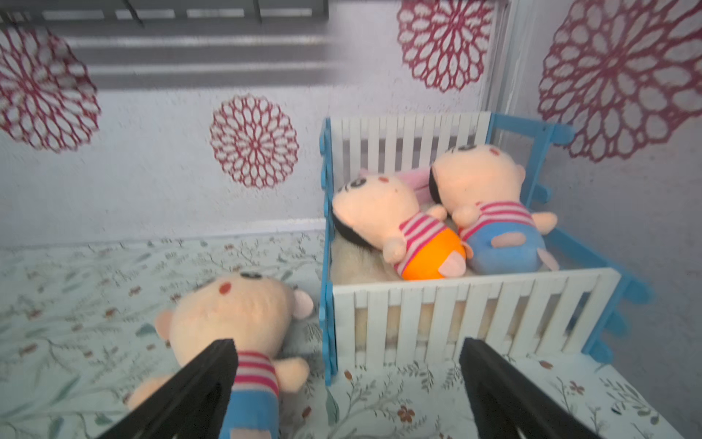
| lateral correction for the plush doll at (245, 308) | left |
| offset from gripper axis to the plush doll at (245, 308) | 3.8 inches to the left / 3.3 inches down |
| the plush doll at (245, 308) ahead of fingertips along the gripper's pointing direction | 4.1 inches |
